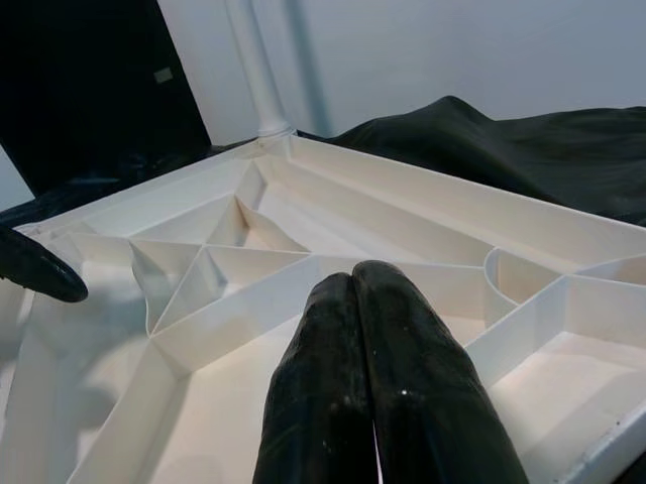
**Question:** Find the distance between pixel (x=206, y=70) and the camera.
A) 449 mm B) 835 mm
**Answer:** B) 835 mm

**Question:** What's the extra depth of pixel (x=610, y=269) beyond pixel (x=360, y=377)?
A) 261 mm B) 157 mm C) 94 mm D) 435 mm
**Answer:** C) 94 mm

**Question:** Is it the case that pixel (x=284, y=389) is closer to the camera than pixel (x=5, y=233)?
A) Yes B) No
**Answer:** A) Yes

